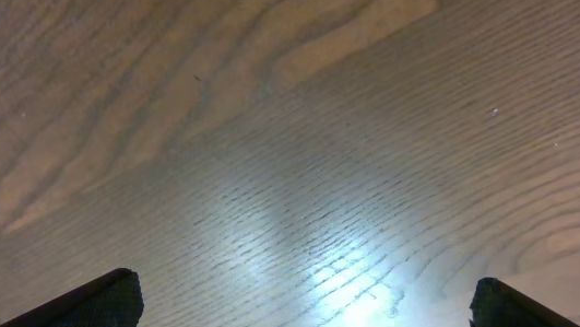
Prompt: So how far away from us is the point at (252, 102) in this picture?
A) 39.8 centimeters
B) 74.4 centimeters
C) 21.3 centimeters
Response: C)

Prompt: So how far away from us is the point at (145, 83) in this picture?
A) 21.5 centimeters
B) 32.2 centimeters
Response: A)

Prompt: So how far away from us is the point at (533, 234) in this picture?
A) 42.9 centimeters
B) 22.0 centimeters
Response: B)

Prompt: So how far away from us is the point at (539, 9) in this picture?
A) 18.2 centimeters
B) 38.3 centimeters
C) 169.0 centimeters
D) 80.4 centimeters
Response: A)

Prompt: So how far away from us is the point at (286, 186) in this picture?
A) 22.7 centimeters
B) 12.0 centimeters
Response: A)

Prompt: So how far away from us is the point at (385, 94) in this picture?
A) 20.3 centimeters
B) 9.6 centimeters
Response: A)

